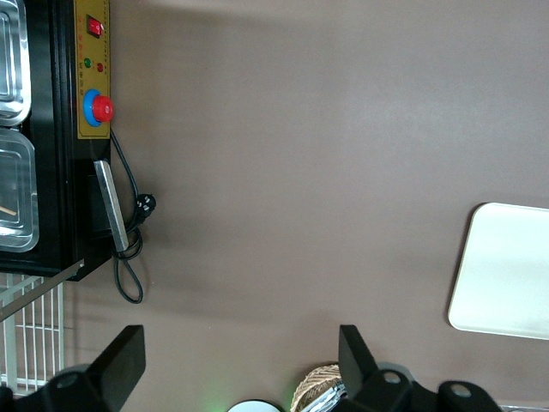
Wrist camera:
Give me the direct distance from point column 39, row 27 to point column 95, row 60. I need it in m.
My estimate is 0.090 m.
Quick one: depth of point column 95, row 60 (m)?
0.503 m from the camera.
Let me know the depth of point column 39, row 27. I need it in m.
I'd estimate 0.415 m.
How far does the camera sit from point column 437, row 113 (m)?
Roughly 0.566 m.
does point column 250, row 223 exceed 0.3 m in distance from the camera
yep
